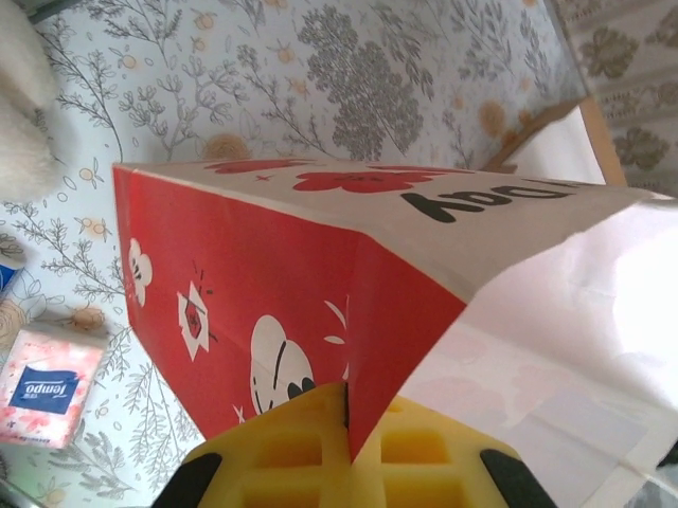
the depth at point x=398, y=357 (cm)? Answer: 6.5 centimetres
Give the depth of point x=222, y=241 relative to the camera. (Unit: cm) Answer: 13.2 centimetres
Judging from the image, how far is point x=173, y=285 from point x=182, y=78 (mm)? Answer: 208 millimetres
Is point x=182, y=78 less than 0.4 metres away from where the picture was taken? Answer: Yep
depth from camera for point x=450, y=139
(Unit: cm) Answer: 44.7 centimetres
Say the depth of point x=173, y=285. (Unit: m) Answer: 0.189 metres
